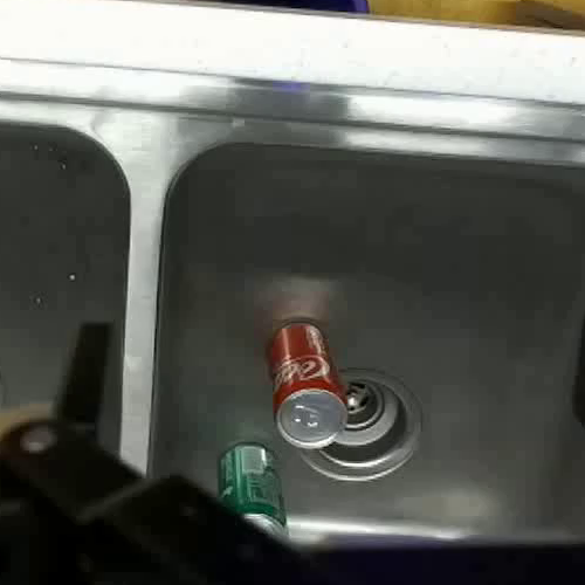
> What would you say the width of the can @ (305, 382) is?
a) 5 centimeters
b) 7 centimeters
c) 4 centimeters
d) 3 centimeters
a)
